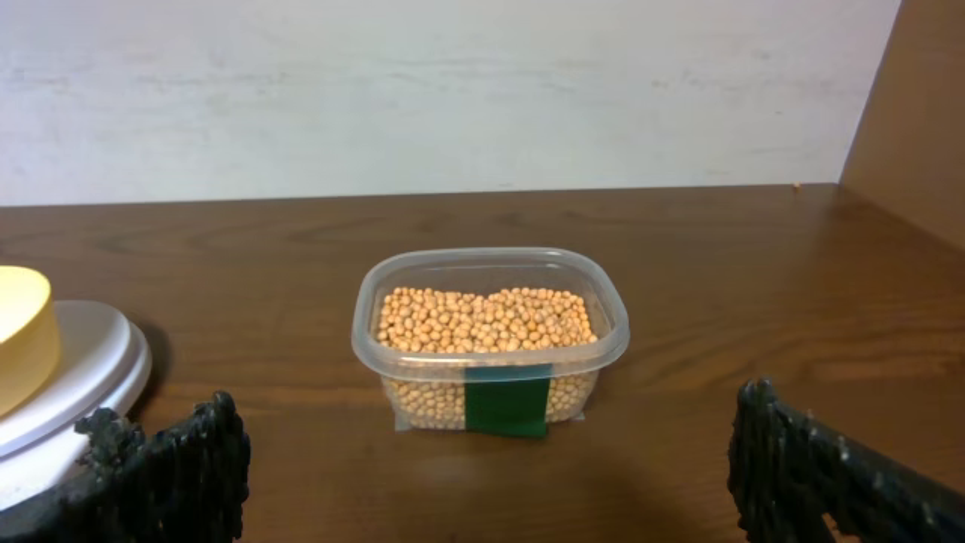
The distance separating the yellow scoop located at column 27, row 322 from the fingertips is 29 cm.
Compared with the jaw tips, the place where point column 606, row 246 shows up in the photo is higher.
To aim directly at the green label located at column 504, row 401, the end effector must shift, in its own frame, down.
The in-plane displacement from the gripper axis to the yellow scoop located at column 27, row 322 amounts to 24 cm left and 6 cm down.
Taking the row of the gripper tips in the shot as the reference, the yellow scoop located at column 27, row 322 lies above it.
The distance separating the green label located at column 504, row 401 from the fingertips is 19 cm.
